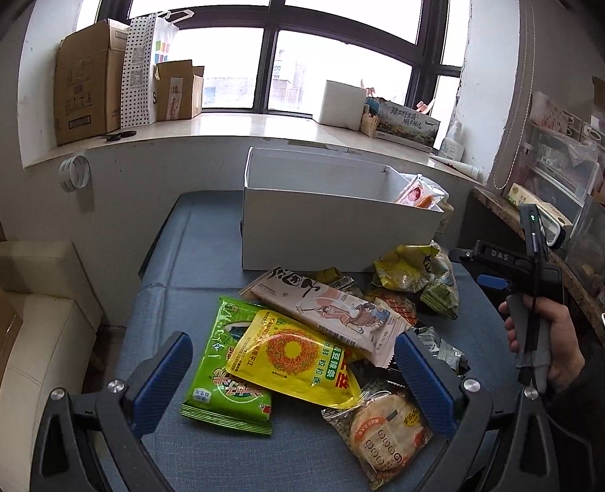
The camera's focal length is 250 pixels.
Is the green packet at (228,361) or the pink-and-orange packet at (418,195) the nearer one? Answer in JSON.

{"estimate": "green packet"}

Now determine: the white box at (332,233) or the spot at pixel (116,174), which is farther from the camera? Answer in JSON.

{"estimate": "spot at pixel (116,174)"}

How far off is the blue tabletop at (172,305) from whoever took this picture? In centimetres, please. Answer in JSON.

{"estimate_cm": 25.6}

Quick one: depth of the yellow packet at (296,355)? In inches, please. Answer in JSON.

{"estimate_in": 8.3}

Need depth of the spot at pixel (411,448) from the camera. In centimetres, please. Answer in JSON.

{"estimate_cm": 14.5}

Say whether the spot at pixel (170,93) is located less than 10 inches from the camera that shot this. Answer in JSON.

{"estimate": false}

